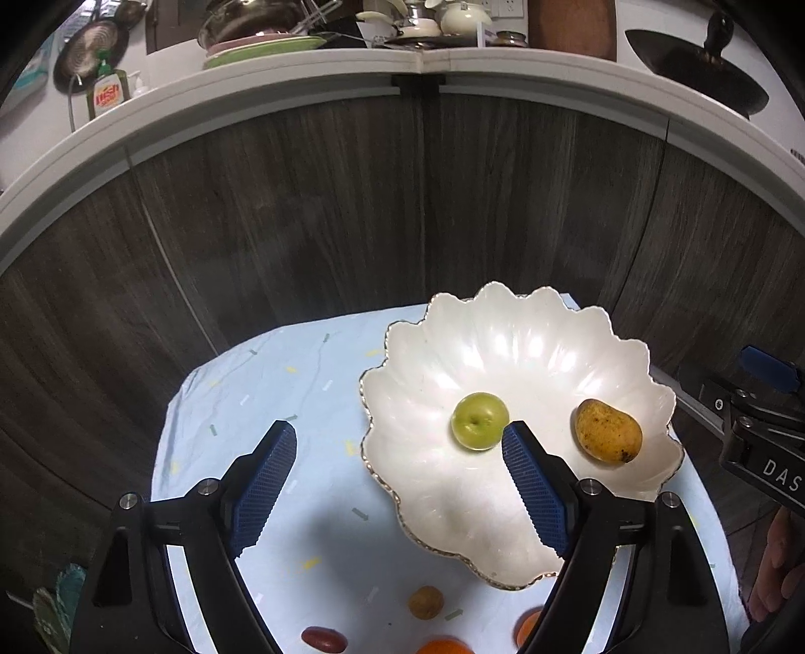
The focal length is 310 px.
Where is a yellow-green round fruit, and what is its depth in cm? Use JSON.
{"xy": [479, 418], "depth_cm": 23.6}
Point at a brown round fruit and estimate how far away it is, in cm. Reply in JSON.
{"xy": [426, 602], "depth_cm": 15.7}
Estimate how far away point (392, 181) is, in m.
0.47
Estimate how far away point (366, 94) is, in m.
0.34
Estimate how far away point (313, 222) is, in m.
0.41
